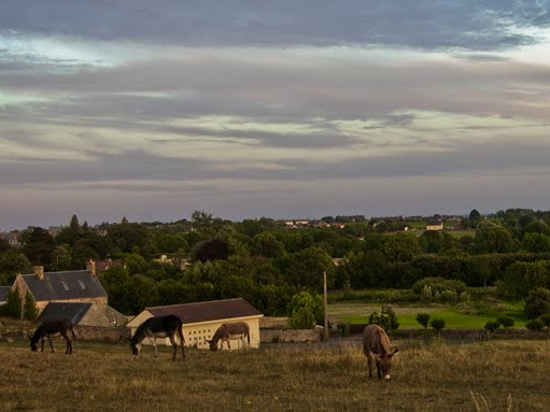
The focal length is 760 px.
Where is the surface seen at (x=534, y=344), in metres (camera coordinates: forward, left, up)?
(26.59, -9.32, -5.02)

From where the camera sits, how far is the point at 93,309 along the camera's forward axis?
47292 mm

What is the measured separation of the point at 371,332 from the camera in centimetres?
1708

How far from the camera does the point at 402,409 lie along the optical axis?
39.5ft

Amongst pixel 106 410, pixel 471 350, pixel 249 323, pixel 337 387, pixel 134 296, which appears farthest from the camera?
pixel 134 296

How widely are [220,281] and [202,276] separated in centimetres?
1320

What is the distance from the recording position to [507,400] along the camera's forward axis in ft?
41.0

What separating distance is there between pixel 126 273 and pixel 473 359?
194 feet

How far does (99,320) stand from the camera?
47.4 metres

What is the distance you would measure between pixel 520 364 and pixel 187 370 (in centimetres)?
794

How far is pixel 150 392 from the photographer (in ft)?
48.1

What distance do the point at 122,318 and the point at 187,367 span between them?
3330cm

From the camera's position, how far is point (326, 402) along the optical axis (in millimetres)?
12856

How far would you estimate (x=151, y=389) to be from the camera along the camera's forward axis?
1479 cm

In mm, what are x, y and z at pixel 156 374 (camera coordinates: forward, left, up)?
(17593, 2627, -3801)

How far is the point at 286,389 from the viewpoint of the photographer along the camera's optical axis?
48.5 ft

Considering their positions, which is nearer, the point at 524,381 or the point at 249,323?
the point at 524,381

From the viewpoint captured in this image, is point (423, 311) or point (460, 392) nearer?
point (460, 392)

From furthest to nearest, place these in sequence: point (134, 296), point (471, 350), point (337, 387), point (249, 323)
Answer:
point (134, 296) > point (249, 323) > point (471, 350) > point (337, 387)

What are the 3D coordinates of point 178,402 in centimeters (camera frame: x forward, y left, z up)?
(1338, 164, -338)

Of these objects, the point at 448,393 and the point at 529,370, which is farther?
the point at 529,370

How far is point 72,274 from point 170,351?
3102 cm

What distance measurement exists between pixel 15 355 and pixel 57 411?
9183 mm
